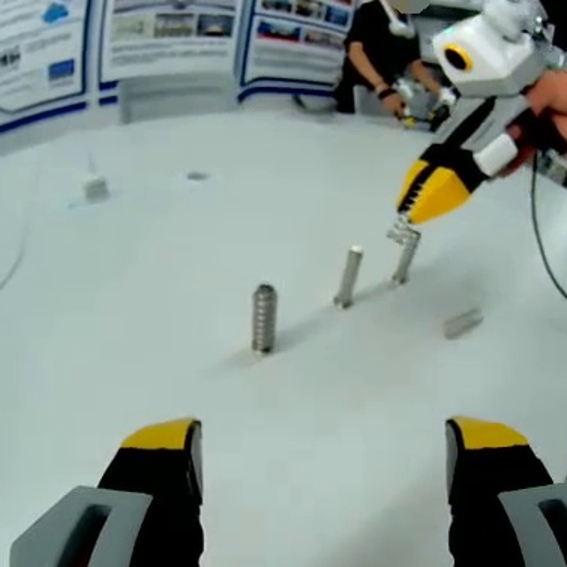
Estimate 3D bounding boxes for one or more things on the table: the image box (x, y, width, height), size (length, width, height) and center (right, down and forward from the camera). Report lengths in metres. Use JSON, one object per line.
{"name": "metal cylinder", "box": [252, 284, 26, 70], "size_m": [0.014, 0.009, 0.057], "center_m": [-0.013, 0.028, 0.218]}

